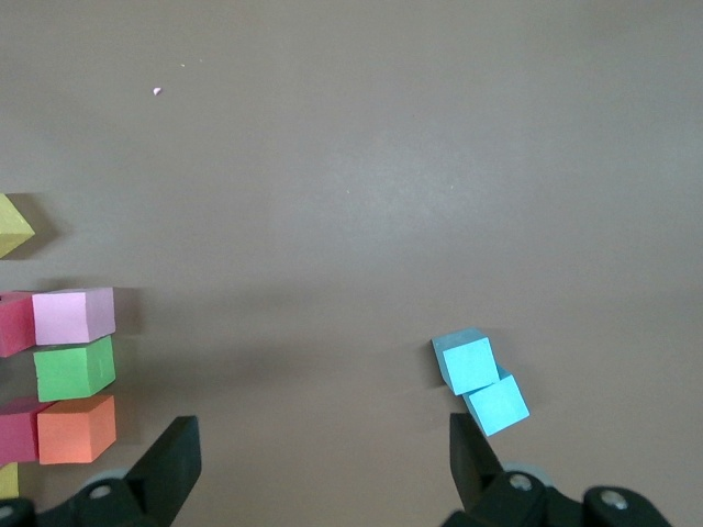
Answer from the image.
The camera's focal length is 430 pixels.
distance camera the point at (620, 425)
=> About 59.4 centimetres.
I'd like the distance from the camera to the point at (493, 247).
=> It's about 56.8 centimetres away.
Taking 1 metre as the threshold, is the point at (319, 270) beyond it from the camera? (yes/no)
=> No
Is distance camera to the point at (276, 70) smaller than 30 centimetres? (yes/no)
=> No
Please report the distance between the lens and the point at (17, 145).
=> Close to 52.8 centimetres.
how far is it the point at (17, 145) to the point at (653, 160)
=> The distance is about 82.9 centimetres.
